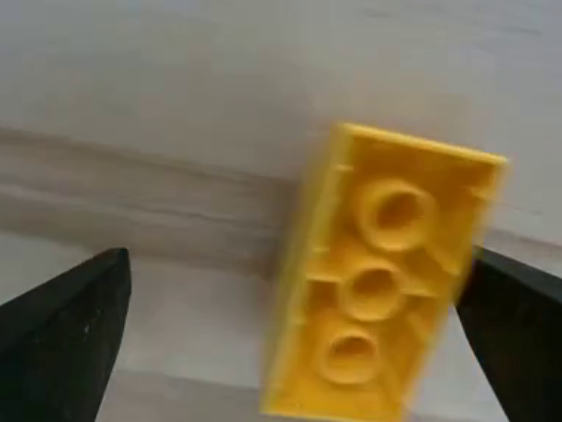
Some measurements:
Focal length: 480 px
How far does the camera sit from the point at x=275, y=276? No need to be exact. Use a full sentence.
The depth of the point at x=275, y=276 is 12 cm.

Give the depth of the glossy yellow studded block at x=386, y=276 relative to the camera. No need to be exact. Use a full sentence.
Seen from the camera, the glossy yellow studded block at x=386, y=276 lies at a depth of 10 cm.

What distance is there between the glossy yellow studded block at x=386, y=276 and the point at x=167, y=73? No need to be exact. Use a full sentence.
The Euclidean distance from the glossy yellow studded block at x=386, y=276 to the point at x=167, y=73 measures 6 cm.

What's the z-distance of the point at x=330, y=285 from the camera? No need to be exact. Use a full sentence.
The distance between the lens and the point at x=330, y=285 is 10 cm.

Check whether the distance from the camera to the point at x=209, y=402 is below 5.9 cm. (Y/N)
N

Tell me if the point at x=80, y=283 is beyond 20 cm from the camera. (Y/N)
N

